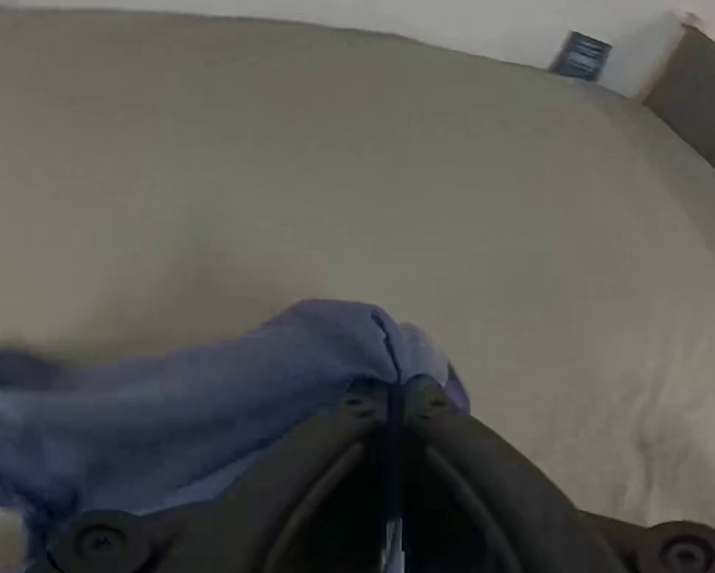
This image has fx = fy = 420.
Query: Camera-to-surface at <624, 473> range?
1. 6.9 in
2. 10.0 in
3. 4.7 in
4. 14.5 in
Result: 4
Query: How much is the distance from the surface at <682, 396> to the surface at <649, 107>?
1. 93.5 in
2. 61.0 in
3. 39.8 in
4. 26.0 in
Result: 3
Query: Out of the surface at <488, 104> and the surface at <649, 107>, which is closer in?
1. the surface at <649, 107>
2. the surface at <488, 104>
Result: 2
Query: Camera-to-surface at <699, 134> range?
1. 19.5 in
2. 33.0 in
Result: 2
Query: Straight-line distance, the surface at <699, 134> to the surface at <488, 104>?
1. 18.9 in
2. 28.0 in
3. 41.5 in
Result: 2
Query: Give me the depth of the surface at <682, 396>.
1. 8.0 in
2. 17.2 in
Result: 2
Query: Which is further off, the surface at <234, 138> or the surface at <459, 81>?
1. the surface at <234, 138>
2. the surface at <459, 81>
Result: 2
